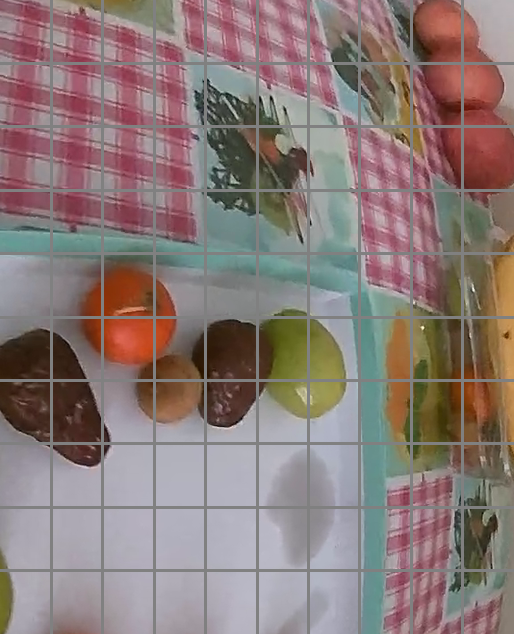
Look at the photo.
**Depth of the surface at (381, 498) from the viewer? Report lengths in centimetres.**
Around 26.3 centimeters.

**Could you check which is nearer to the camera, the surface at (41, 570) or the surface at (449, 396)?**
The surface at (41, 570).

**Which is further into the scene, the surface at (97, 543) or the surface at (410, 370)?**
The surface at (410, 370).

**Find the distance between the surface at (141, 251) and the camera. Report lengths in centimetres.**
Around 20.2 centimeters.

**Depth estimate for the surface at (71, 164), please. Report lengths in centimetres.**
Around 21.4 centimeters.

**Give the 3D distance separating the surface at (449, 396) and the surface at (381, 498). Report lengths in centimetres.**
Around 14.6 centimeters.

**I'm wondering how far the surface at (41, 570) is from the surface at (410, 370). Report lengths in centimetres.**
Around 25.3 centimeters.

